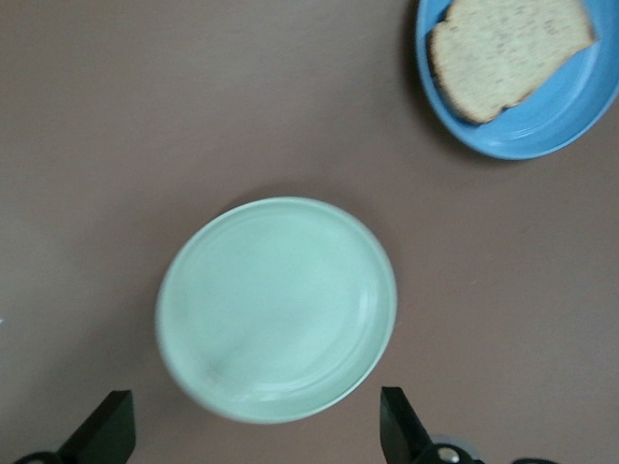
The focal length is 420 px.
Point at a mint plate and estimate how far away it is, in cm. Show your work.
Pixel: (275, 307)
Endpoints: (190, 396), (362, 223)
Size in pixels = √((362 - 190)² + (396 - 223)²) = 244 px
Real size ≈ 20.6 cm
Distance from the camera = focal length · real size / size in pixels = 420 · 20.6 / 244 = 35.5 cm
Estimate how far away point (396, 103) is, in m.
0.352
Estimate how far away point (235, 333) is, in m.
0.364
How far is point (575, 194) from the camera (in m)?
0.403
